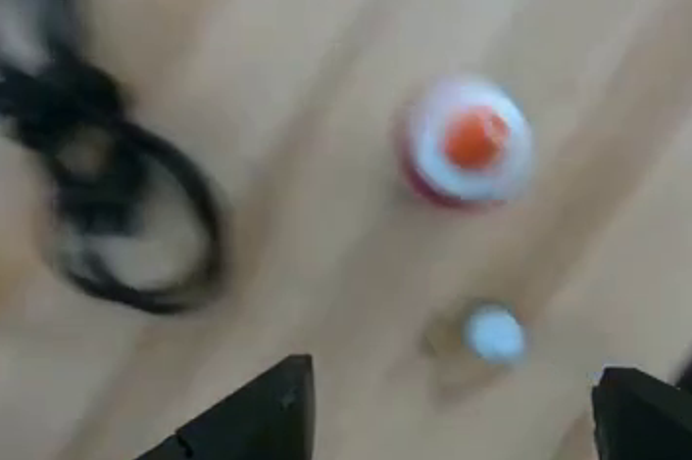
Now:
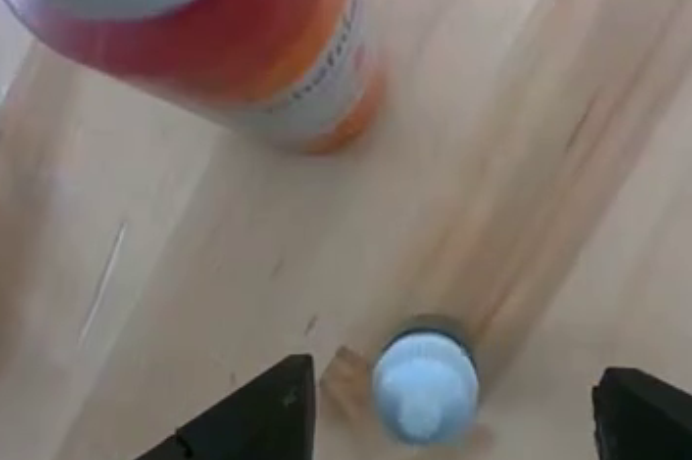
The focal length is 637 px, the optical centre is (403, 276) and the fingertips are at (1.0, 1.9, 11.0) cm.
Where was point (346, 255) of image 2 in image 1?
[447, 263]
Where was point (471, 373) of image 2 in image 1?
[519, 330]
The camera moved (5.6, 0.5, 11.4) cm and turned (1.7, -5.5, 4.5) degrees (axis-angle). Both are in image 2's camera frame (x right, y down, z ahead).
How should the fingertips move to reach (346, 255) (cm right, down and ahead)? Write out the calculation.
Same point in image 1: (447, 263)
Lens distortion: small
With the camera's turn undone = (447, 263) rotated by (-1.7, 5.5, -4.5) degrees = (509, 276)
Disparity in x = 509 - 346 = 163 px
Pixels from centre = 509 - 403 = 106 px
Depth = (focal length * move right - pixels from centre * move ahead) / disparity = (637 * 5.6 - 106 * 11.4) / 163 = (3567.2 - 1208.4) / 163 = 2358.8 / 163 = 14.5 cm
Right of the camera = (x - centre x) * depth / focal length = (346 - 403) * 14.5 / 637 = -1.3 cm
Down from the camera = (y - centre y) * depth / focal length = (255 - 276) * 14.5 / 637 = -0.5 cm
From the fingertips = (right, down, depth) - fingertips = (-1.3, -0.5, 14.5) - (1.0, 1.9, 11.0) = (-2.3, -2.4, 3.5) cm
Is that point where the fingertips would close? no
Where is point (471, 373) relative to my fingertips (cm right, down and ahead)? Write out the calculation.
Same point in image 1: (519, 330)
Lens distortion: small
With the camera's turn undone = (519, 330) rotated by (-1.7, 5.5, -4.5) degrees = (589, 339)
Disparity in x = 589 - 471 = 118 px
Pixels from centre = 589 - 403 = 186 px
Depth = (focal length * move right - pixels from centre * move ahead) / disparity = (637 * 5.6 - 186 * 11.4) / 118 = (3567.2 - 2120.4) / 118 = 1446.8 / 118 = 12.3 cm
Right of the camera = (x - centre x) * depth / focal length = (471 - 403) * 12.3 / 637 = 1.3 cm
Down from the camera = (y - centre y) * depth / focal length = (373 - 276) * 12.3 / 637 = 1.9 cm
From the fingertips = (right, down, depth) - fingertips = (1.3, 1.9, 12.3) - (1.0, 1.9, 11.0) = (0.3, 0.0, 1.3) cm
Is that point where the fingertips would close? maybe
